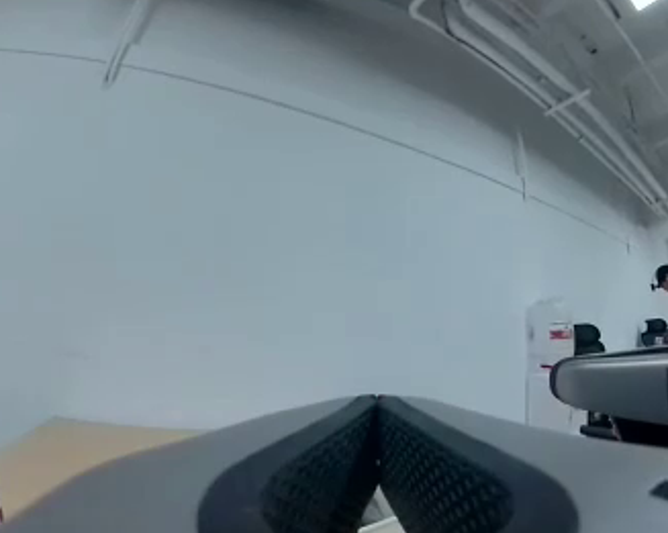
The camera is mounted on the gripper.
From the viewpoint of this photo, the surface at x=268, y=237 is 1.32 metres away.
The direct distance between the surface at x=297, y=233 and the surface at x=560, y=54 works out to 2.45 metres.
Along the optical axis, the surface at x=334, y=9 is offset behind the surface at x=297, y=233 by 0.33 metres.
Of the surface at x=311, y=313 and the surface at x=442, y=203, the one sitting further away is the surface at x=442, y=203.
